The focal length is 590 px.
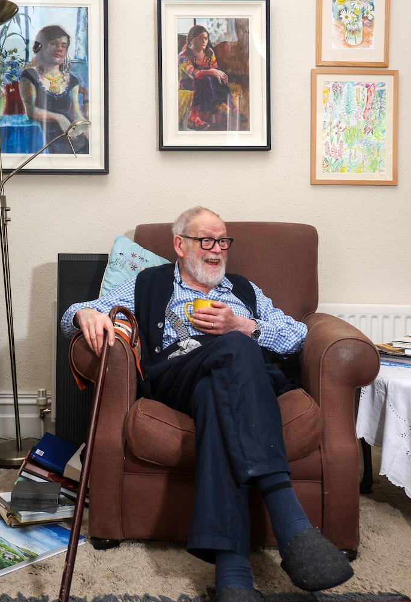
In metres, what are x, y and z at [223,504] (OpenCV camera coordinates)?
(0.04, 0.51, 1.47)

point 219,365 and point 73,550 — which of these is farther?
point 219,365

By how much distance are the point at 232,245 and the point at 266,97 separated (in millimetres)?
822

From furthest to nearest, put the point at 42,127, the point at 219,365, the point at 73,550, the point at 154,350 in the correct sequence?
1. the point at 42,127
2. the point at 154,350
3. the point at 219,365
4. the point at 73,550

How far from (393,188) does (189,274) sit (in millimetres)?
1232

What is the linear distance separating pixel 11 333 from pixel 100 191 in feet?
2.57

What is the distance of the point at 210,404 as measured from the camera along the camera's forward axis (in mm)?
1581

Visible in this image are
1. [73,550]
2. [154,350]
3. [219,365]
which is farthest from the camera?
[154,350]

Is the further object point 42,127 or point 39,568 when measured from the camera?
point 42,127

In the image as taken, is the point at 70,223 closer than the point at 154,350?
No

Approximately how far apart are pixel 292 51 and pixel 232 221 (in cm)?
86

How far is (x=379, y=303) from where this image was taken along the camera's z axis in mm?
2865

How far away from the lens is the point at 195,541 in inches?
56.6

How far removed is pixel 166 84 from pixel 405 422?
1831 mm

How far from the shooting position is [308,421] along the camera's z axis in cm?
171

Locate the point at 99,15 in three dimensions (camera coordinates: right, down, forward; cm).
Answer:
(-49, -132, 268)

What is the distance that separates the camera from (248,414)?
1529 mm

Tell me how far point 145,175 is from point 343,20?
1176 millimetres

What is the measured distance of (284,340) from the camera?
6.82 feet

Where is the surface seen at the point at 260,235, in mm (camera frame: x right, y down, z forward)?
(225, -268, 2409)

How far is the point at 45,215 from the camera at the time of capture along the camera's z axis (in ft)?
9.09

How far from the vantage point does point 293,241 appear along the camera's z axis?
7.93ft

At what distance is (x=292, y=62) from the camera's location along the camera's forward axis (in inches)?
109
